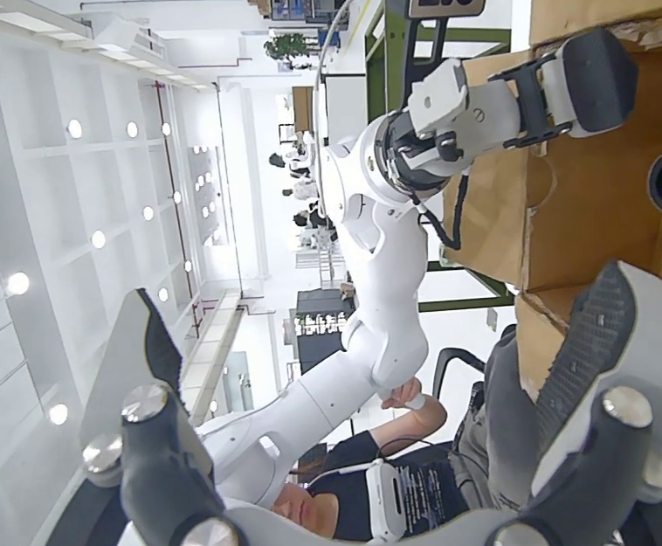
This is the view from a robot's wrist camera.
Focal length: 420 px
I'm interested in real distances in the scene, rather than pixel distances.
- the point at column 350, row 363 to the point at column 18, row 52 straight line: 6.4 metres.
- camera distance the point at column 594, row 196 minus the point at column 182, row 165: -7.2 metres.
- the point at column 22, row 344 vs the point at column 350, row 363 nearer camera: The point at column 350, row 363.
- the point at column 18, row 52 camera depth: 5.0 metres.
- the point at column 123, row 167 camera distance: 6.6 metres.
